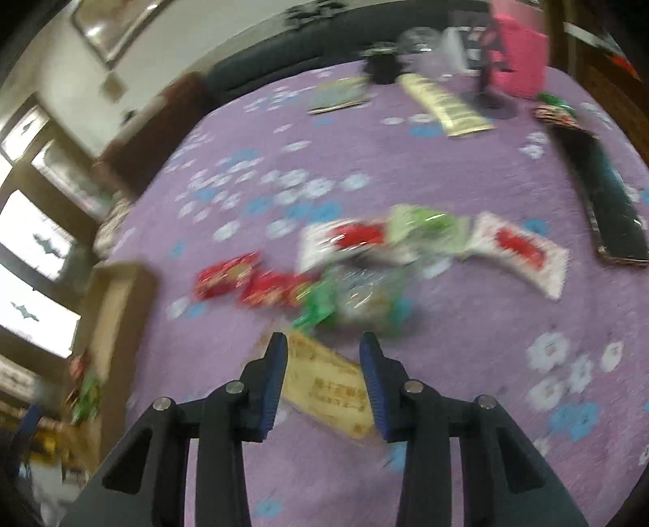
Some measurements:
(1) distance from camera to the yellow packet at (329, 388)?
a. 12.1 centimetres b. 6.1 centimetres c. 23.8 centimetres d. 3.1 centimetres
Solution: a
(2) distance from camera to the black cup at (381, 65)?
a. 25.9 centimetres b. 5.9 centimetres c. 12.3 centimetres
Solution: a
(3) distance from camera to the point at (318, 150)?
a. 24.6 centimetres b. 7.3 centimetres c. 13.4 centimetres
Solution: a
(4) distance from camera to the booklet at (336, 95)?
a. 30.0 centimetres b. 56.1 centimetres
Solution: a
